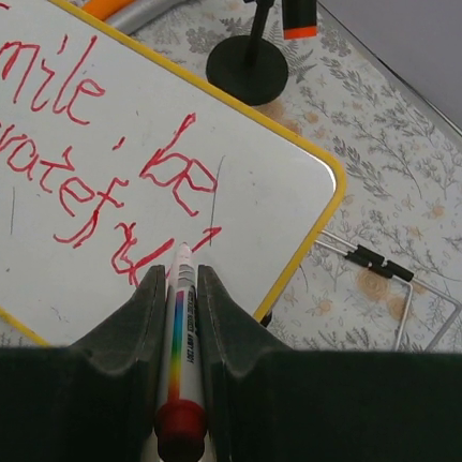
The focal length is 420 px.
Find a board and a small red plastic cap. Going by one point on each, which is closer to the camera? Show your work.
Board: pixel (93, 158), depth ≈ 27.4 cm
Small red plastic cap: pixel (181, 419), depth ≈ 7.9 cm
Depths: 7.9 < 27.4
Closer to the camera: small red plastic cap
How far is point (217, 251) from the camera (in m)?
0.259
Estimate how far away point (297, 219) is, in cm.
24.7
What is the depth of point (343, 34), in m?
0.635
